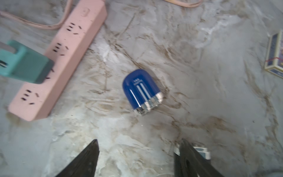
From the end effector fingertips to the blue shaver at (141, 92) it is 7.9 cm.
Compared with the fingertips, the teal adapter at (25, 64) sits off to the side by 14.6 cm left.
The remaining forward travel before the fingers are even with the teal adapter at (25, 64) is 6.2 cm.
In the wrist camera image, pointing straight at the teal adapter at (25, 64) requires the gripper to move up.
